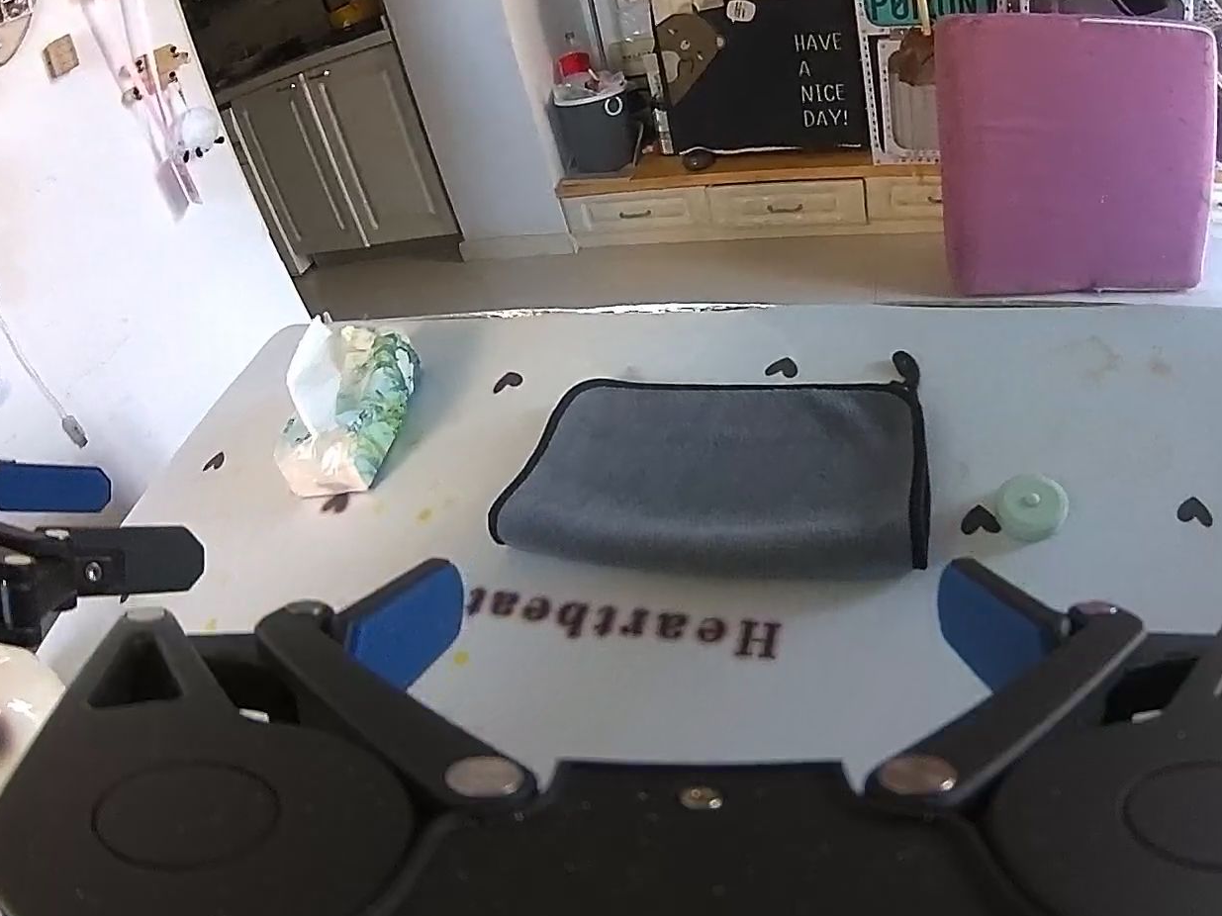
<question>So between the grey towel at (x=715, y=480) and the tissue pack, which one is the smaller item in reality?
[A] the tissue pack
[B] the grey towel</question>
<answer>A</answer>
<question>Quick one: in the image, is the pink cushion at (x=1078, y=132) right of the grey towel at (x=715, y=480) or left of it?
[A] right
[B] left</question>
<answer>A</answer>
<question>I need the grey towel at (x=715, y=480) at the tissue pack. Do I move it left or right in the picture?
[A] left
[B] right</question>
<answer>A</answer>
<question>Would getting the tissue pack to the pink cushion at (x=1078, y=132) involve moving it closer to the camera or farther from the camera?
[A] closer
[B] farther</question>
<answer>B</answer>
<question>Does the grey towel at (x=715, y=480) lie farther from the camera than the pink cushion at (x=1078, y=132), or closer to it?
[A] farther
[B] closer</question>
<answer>B</answer>
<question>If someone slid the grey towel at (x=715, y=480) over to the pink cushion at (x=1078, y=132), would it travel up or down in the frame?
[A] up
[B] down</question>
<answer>A</answer>
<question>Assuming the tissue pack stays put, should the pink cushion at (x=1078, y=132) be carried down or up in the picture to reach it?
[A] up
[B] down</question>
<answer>B</answer>
